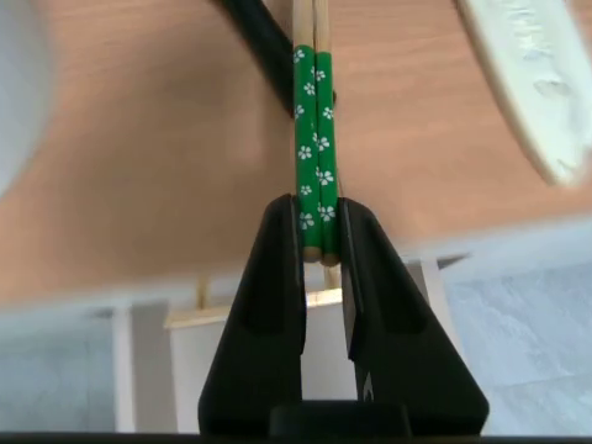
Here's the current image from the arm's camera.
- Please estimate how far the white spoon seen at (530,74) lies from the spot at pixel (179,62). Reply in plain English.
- The Euclidean distance from the white spoon seen at (530,74) to the spot at pixel (179,62) measures 18.6 cm.
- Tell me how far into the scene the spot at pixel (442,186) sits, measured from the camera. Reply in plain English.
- The depth of the spot at pixel (442,186) is 20.2 cm.
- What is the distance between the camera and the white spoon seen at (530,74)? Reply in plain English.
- From where the picture was taken, the white spoon seen at (530,74) is about 20.7 cm away.
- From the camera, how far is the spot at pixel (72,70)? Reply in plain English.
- From where the picture was taken, the spot at pixel (72,70) is about 21.5 cm away.
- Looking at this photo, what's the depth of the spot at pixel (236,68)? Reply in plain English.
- The spot at pixel (236,68) has a depth from the camera of 22.0 cm.
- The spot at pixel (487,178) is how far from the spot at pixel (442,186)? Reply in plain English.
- Between the spot at pixel (442,186) and the spot at pixel (487,178), the distance is 2.4 cm.
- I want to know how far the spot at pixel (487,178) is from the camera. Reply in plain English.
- The spot at pixel (487,178) appears at a camera distance of 20.3 cm.
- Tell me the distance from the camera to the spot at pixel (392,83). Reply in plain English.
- The distance from the camera to the spot at pixel (392,83) is 21.7 cm.
